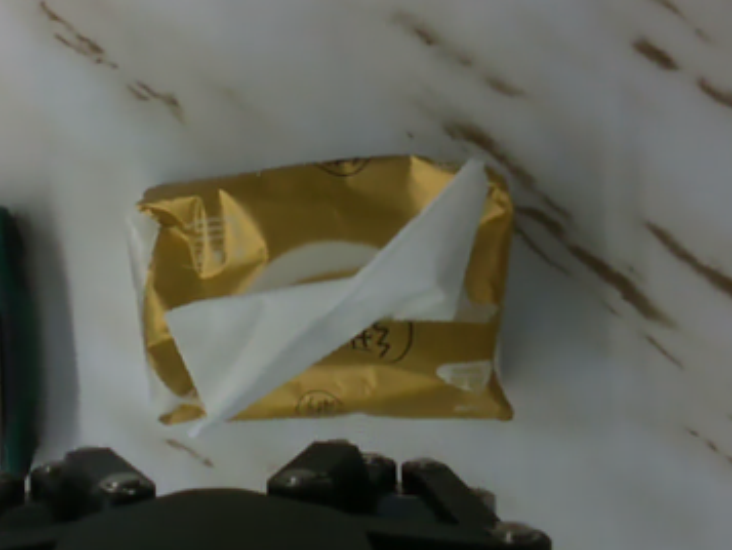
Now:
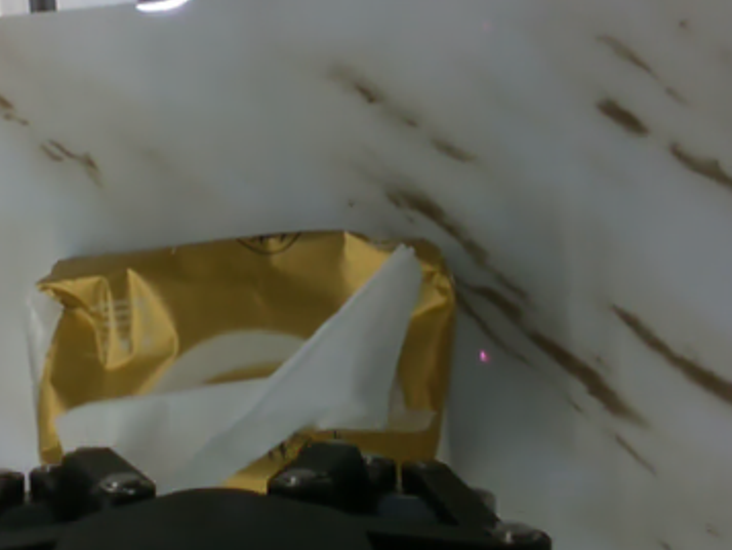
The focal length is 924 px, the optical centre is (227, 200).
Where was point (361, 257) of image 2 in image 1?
[427, 177]
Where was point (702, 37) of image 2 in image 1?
out of view
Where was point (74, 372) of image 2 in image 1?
[173, 280]
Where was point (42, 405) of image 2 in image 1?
[146, 306]
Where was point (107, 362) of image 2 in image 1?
[202, 272]
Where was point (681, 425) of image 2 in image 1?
[705, 329]
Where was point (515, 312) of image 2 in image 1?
[557, 231]
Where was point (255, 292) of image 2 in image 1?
[333, 208]
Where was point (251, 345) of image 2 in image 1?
[332, 253]
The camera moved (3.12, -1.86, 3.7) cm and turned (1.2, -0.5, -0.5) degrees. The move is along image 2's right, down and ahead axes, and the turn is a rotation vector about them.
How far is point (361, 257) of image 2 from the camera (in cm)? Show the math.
Match in image 1: (427, 177)
Lens distortion: small
With the camera's turn undone = (427, 177) rotated by (-1.2, 0.5, 0.5) degrees = (436, 198)
Shift in x = 436 - 361 = 75 px
Pixels from centre = 436 - 227 = 209 px
Depth = (focal length · move right - pixels from centre · move ahead) / shift = (924 · 3.12 - 209 · 3.7) / 75 = (2882.88 - 773.3) / 75 = 2109.58 / 75 = 28.1 cm
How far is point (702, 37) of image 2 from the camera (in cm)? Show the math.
Match in image 1: out of view, so can't triangulate
Depth ≈ 32.1 cm
